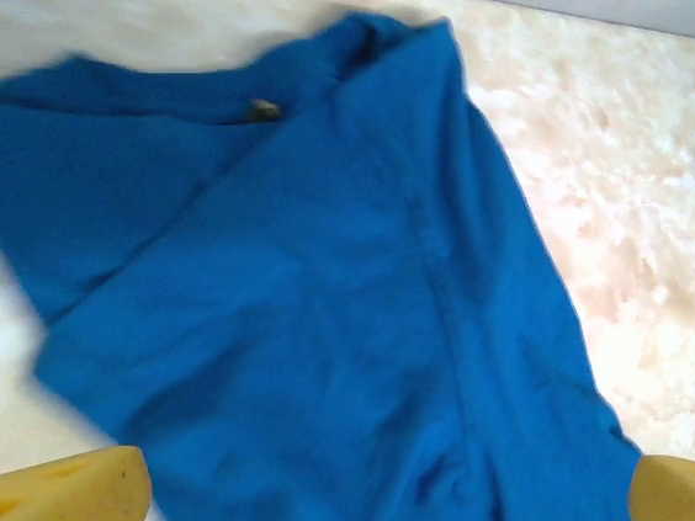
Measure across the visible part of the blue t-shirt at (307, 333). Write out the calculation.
True size ≈ 25.2 cm
Endpoints: (39, 376), (564, 292)
Size in pixels = √((564 - 39)² + (376 - 292)²) = 532 px
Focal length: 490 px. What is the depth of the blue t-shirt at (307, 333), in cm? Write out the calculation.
Distance from the camera = focal length · true size / size in pixels = 490 · 25.2 / 532 = 23.2 cm
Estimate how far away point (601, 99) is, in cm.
34.8
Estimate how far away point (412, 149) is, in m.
0.26
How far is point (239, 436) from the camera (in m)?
0.20
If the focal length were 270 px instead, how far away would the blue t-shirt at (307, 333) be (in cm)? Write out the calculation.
Distance from the camera = focal length · true size / size in pixels = 270 · 25.2 / 532 = 12.8 cm
